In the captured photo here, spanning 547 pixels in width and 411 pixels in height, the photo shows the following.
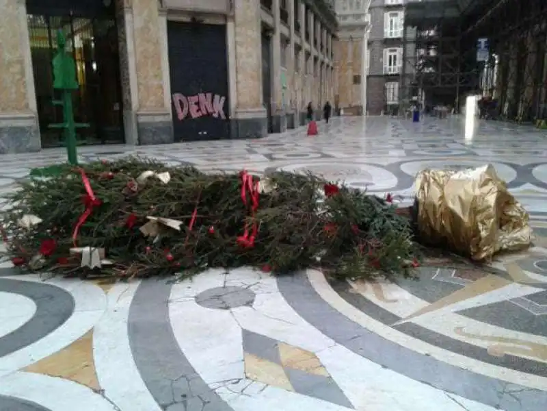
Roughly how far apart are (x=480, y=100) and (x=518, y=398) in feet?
119

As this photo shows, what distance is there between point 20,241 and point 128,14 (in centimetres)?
1248

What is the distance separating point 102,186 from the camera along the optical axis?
11.8 feet

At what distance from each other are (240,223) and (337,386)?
1.87 metres

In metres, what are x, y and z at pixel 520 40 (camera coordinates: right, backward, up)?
(13.93, -25.98, 9.31)

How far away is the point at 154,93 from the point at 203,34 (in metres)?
2.92

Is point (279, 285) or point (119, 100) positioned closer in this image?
point (279, 285)

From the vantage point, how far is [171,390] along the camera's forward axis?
1.98 metres

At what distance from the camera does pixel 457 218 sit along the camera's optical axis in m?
3.50

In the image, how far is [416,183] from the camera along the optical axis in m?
3.96

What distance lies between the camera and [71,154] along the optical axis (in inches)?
265

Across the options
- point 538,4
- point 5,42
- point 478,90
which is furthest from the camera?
point 478,90

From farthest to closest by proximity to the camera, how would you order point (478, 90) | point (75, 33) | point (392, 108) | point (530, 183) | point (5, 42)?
point (392, 108)
point (478, 90)
point (75, 33)
point (5, 42)
point (530, 183)

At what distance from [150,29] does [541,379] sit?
14868mm

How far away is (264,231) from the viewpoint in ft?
11.7

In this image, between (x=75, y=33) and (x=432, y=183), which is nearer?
(x=432, y=183)

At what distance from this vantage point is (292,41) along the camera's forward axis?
23.1m

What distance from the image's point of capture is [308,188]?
3729mm

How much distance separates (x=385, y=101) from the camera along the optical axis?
51156 mm

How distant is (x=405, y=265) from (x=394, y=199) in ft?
7.32

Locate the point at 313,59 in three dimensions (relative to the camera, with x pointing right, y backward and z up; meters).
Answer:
(2.63, -30.30, 9.55)

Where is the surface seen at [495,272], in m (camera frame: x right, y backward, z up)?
(1.62, -3.36, -0.49)
